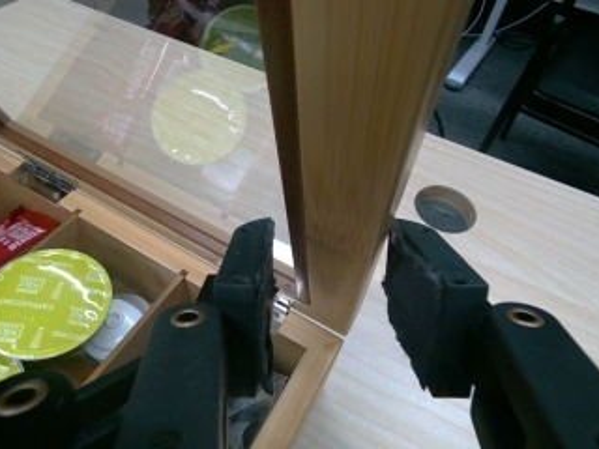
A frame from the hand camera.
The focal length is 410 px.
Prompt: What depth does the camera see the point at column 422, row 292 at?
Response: I'd say 79 mm.

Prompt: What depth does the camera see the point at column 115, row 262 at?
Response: I'd say 219 mm.

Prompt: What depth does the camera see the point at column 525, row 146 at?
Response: I'd say 1378 mm.

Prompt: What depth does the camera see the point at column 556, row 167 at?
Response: I'd say 1331 mm.

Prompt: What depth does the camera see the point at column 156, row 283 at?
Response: I'd say 211 mm.

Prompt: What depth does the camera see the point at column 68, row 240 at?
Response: I'd say 209 mm.

